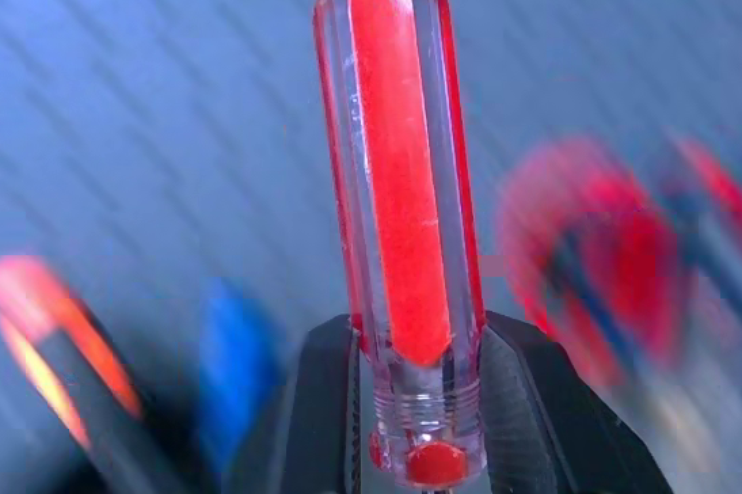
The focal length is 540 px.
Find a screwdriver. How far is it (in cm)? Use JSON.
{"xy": [383, 18], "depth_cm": 8.1}
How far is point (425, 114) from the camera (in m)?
0.084
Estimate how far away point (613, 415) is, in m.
0.067
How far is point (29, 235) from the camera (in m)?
0.211
